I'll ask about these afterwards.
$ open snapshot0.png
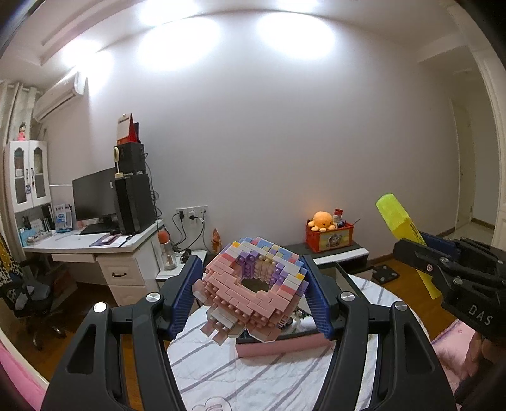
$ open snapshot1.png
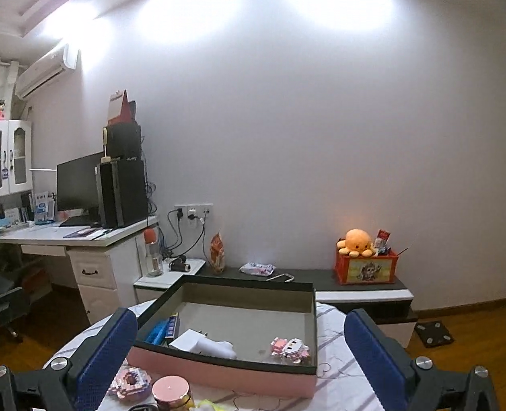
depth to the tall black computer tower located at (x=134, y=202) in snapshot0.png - 1.1 metres
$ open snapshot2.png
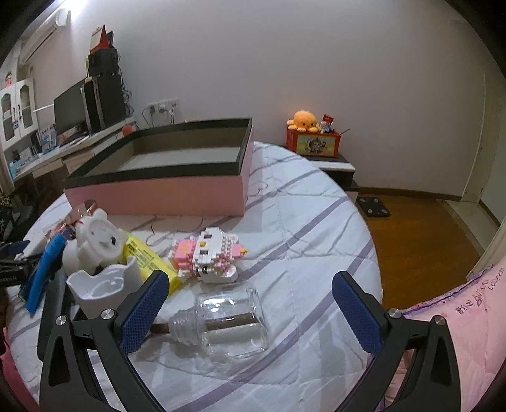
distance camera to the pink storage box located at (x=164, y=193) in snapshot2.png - 0.2 metres
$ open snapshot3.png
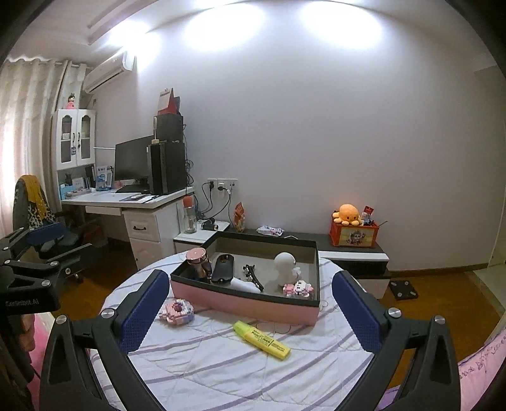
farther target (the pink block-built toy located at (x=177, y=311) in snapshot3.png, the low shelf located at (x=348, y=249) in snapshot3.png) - the low shelf
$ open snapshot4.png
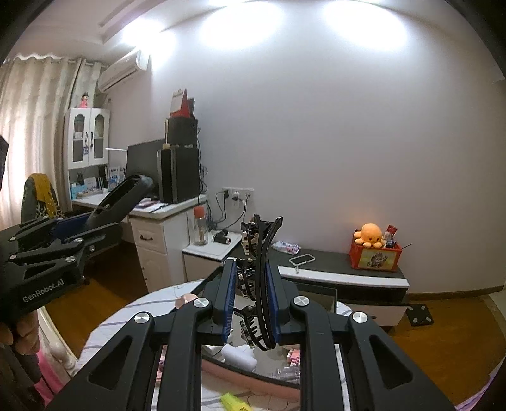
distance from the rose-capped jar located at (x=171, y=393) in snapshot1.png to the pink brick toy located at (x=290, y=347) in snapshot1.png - 0.2 metres
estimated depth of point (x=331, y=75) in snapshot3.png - 1.1 metres
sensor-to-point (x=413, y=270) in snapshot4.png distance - 1.1 metres
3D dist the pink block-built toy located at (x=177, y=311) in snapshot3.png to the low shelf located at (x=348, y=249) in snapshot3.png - 1.2 metres
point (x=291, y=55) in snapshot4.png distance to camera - 1.0 metres
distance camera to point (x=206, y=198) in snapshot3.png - 1.6 metres
